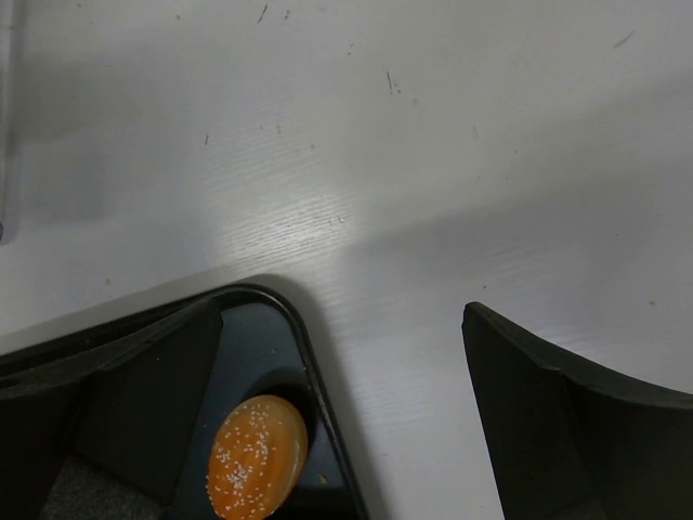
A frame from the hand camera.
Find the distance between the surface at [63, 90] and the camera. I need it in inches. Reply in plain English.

10.6 in, roughly.

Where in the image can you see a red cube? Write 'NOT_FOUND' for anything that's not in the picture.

NOT_FOUND

